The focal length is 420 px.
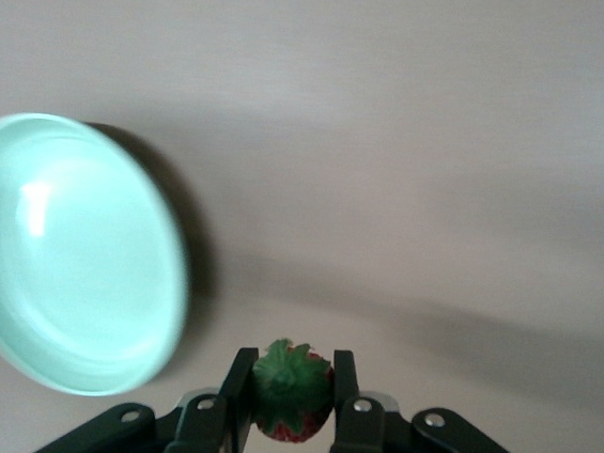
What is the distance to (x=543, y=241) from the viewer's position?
0.207m

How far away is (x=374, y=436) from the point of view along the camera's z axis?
101 millimetres

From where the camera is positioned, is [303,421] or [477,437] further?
[303,421]

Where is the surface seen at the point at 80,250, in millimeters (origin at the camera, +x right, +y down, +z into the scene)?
(-160, 18, 305)

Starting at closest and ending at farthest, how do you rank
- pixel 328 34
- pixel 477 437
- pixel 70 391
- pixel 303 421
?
pixel 477 437, pixel 303 421, pixel 328 34, pixel 70 391

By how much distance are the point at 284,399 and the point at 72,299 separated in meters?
0.247

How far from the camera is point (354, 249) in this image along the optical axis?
241mm

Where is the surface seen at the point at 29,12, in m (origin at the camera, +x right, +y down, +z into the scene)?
(-0.180, -0.142, 0.283)

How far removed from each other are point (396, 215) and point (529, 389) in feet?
0.404

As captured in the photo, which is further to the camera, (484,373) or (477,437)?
(484,373)

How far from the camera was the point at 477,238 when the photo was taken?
0.218 meters

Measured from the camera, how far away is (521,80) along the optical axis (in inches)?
7.78

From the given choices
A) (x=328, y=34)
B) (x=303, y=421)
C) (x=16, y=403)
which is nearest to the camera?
(x=303, y=421)

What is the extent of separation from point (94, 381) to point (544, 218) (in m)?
0.313

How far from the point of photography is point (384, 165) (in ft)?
0.745

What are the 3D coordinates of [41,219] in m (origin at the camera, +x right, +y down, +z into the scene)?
(-0.192, -0.005, 0.312)

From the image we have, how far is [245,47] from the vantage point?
0.788 ft

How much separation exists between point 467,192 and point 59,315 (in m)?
0.306

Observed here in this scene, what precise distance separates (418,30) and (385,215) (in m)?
0.097

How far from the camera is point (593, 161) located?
0.194 meters

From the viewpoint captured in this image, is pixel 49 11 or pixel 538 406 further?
pixel 49 11

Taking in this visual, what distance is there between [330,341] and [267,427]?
122 millimetres

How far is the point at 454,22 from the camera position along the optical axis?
0.203 metres
